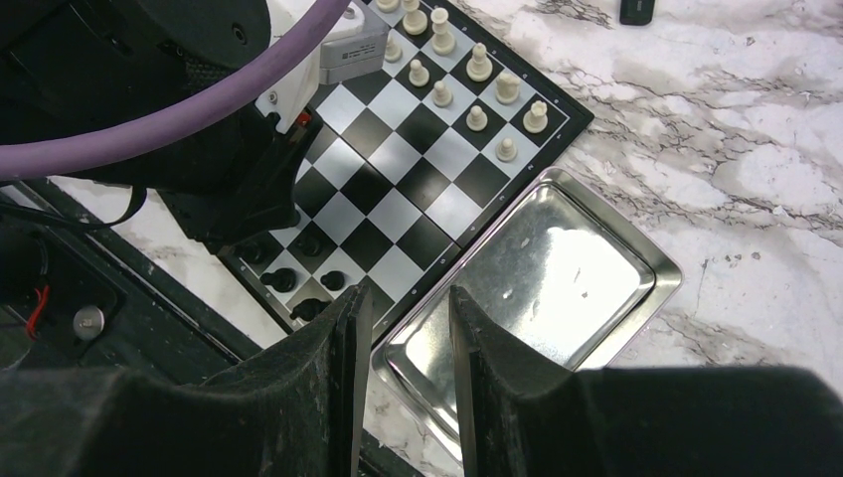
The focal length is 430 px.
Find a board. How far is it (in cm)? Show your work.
Position in the image: (405, 183)
Edges: (275, 318), (495, 39)
Span in pixels = sqrt((495 - 275)^2 + (318 - 39)^2) = 355 px
Physical span: about 28.1 cm
Depth = focal length * physical span / span in pixels = 430 * 28.1 / 355 = 34.0 cm
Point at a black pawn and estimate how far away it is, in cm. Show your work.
Position in the image: (279, 278)
Edges: (260, 280), (295, 280)
Span in pixels = 295 - 260 = 35 px
Physical span: about 2.7 cm
Depth = focal length * physical span / span in pixels = 430 * 2.7 / 35 = 33.2 cm
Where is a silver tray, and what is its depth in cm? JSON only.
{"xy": [569, 277], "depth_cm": 32.3}
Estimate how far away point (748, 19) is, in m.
0.330
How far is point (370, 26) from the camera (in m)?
0.209
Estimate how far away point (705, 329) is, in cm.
30.8
